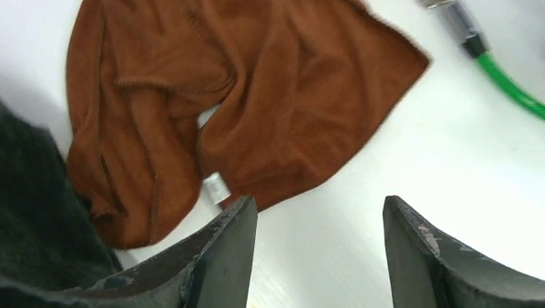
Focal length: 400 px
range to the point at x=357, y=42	36.7 centimeters
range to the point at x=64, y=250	30.5 centimeters
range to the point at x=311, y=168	35.8 centimeters
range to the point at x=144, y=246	36.1 centimeters
